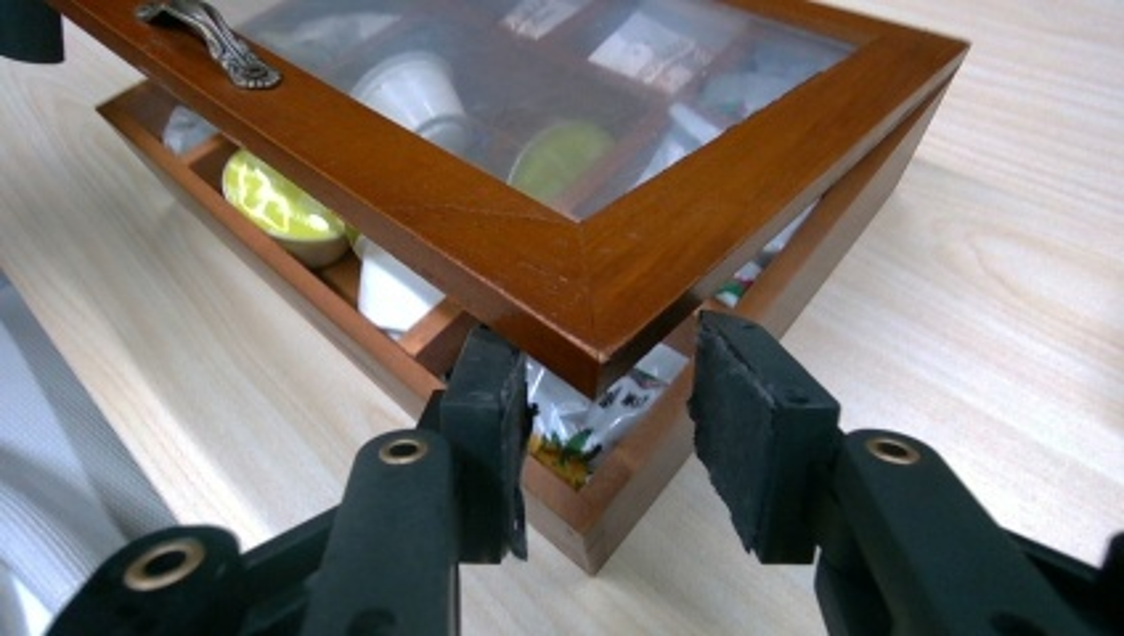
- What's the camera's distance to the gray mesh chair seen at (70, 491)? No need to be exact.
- ~0.27 m
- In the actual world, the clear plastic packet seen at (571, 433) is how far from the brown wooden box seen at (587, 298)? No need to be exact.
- ~0.06 m
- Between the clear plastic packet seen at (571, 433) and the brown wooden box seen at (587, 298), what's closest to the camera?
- the brown wooden box
